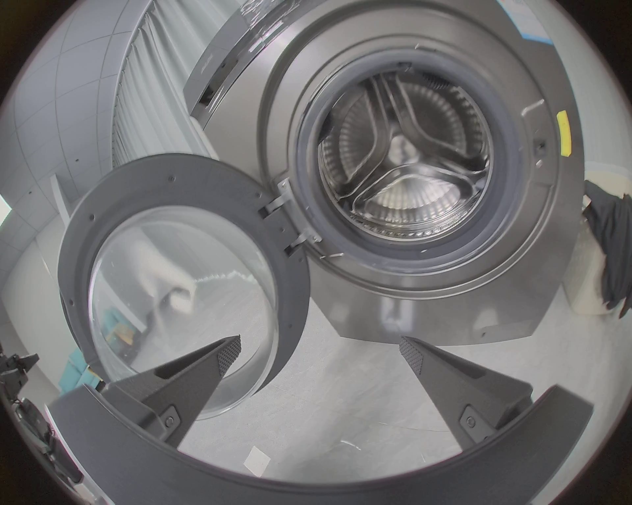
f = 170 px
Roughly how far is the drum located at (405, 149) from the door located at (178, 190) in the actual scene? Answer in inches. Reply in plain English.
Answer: Around 20 inches.
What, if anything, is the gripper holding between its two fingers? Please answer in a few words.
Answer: Nothing; the gripper is empty.
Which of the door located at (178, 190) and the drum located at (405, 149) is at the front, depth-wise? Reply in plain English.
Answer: Looks like the door.
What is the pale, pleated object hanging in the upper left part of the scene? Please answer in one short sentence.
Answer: It is a curtain.
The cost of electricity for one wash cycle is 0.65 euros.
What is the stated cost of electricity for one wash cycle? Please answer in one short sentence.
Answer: The stated cost is 0.65 euros.
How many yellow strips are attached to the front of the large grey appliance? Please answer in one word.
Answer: One
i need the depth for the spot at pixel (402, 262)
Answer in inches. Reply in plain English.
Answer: It's roughly 11 inches from the lens.
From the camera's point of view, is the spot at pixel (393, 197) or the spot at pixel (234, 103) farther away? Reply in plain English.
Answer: The spot at pixel (393, 197), by depth.
